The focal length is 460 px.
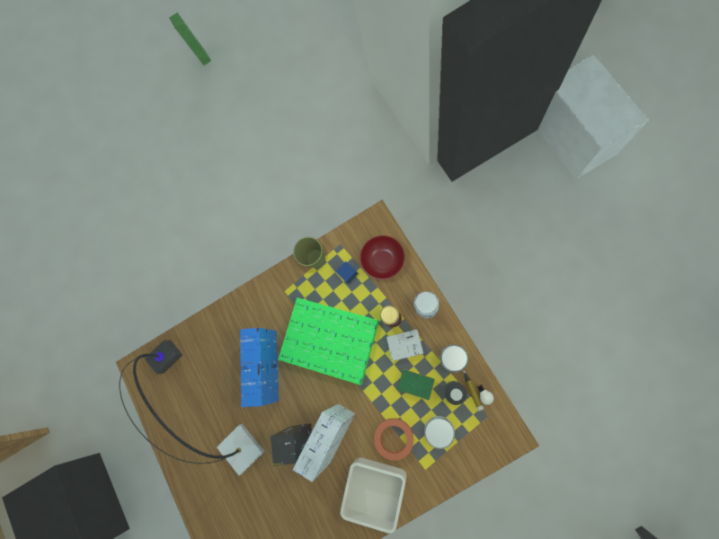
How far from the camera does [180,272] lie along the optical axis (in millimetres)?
2576

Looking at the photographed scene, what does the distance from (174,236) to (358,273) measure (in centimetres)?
158.2

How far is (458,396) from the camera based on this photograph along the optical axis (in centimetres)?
122.3

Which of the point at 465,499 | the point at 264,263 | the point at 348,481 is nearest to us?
the point at 348,481

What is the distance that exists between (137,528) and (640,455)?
8.007 feet

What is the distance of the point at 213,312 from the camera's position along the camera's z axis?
1500 mm

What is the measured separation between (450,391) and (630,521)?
145.9 centimetres

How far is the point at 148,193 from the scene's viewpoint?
2.698 meters

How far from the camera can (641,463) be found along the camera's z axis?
207.3cm

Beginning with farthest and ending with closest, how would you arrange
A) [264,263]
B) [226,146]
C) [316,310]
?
1. [226,146]
2. [264,263]
3. [316,310]

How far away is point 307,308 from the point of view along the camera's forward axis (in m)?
1.412

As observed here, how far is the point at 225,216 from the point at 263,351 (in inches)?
57.50

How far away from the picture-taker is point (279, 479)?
1372 mm

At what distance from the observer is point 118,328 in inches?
101.12

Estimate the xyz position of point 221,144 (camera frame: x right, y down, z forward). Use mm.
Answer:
(-799, -726, 2688)

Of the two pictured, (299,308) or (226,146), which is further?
(226,146)

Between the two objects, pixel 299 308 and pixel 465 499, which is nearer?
pixel 299 308

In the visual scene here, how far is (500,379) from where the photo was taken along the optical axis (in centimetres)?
222.6

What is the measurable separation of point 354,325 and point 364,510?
523mm

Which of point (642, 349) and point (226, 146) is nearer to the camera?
point (642, 349)

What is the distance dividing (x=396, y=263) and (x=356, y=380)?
0.372 metres

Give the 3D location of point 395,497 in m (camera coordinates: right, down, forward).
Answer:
(0.103, 0.644, 1.313)

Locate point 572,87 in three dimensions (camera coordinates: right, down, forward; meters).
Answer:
(0.951, -0.810, 2.067)
